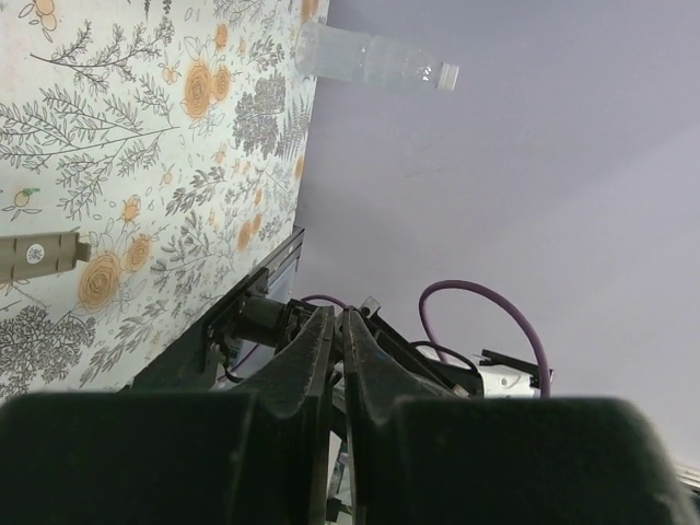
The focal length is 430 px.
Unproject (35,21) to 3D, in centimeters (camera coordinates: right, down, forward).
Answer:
(-14.3, -11.4, 19.8)

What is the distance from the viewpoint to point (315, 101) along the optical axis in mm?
737

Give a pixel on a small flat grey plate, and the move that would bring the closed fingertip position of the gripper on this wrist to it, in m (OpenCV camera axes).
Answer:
(38, 255), offset (-0.163, -0.024, 0.081)

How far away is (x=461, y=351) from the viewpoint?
86.1 cm

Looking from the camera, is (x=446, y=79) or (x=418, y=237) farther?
(x=418, y=237)

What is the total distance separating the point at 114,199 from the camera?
0.930ft

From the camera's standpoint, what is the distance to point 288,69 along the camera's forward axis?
0.541 meters

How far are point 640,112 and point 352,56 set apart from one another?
454mm

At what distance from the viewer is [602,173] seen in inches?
27.07

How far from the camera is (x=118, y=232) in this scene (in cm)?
29.6

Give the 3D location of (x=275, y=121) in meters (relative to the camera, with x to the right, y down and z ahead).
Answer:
(-0.084, -0.184, 0.545)

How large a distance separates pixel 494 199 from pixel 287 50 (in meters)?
0.425

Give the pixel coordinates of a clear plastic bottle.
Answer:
[372,61]

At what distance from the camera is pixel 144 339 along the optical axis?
368 millimetres

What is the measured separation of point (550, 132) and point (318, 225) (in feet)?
1.402

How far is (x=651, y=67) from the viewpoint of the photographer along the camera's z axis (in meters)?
0.623

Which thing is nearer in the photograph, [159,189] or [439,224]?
[159,189]

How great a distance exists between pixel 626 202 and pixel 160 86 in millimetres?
714

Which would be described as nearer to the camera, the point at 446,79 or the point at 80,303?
the point at 80,303
